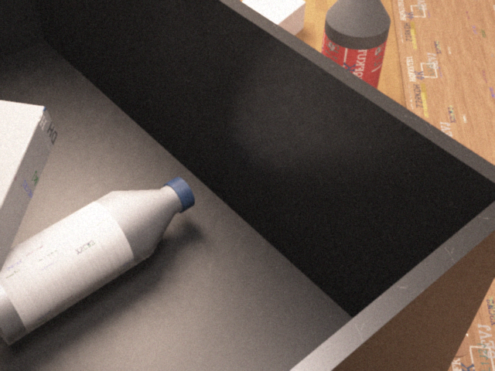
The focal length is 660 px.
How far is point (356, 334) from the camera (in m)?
0.292
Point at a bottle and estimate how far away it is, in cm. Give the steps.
Pixel: (83, 253)
Endpoints: (67, 217), (108, 282)
Size in pixels = √((108 − 67)² + (282 − 217)²) = 77 px
Real size ≈ 6.2 cm
Depth = focal length × real size / size in pixels = 660 × 6.2 / 77 = 53.1 cm
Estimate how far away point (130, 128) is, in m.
0.699
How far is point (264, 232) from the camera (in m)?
0.596
